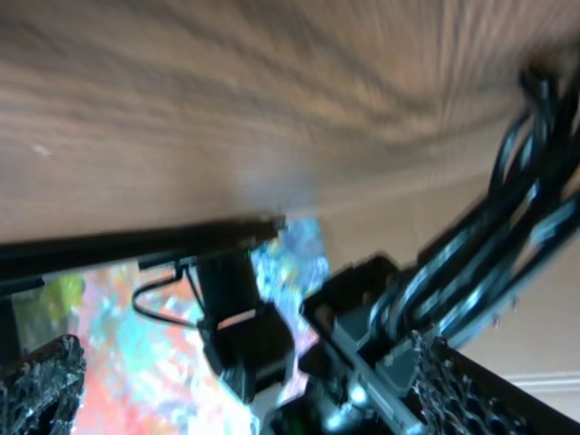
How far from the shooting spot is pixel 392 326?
199 mm

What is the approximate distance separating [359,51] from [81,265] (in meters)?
0.22

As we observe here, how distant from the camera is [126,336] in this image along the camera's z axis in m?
1.21

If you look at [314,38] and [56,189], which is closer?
[314,38]

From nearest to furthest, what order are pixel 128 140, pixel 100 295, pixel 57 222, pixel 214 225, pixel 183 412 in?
pixel 128 140 → pixel 57 222 → pixel 214 225 → pixel 183 412 → pixel 100 295

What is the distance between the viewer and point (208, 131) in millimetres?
101

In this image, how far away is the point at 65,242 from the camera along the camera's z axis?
220 millimetres

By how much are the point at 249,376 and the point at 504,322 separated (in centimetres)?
68.1

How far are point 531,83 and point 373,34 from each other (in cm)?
8.2

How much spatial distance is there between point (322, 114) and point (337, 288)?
17.3 centimetres

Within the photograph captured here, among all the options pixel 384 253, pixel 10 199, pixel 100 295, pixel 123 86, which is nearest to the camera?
pixel 123 86

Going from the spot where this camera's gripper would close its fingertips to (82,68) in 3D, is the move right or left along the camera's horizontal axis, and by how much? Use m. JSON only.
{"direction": "left", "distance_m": 0.022}

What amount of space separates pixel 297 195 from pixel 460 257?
6.26 inches

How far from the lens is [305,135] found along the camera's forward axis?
0.13 meters

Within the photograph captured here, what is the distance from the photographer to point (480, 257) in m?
0.16

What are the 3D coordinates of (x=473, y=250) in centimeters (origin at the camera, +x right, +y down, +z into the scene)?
(7.3, 1.3, 16.4)

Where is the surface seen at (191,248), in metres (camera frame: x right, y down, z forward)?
(-0.088, 0.027, 0.341)

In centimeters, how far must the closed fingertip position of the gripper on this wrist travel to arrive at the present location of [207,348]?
31.4

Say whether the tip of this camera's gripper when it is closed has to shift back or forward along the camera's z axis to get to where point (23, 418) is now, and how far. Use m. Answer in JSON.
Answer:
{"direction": "back", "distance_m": 0.026}

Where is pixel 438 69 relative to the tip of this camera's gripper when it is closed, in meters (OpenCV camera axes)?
(0.046, -0.071, 0.006)

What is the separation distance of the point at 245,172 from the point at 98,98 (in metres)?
0.10

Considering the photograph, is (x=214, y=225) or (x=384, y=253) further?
(x=384, y=253)

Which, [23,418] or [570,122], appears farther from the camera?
[570,122]

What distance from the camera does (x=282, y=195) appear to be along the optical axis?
284 millimetres

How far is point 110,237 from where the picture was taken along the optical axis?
0.25m

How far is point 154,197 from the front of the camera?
17.2cm

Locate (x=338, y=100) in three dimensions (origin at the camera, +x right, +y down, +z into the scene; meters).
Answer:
(0.013, -0.031, 0.106)
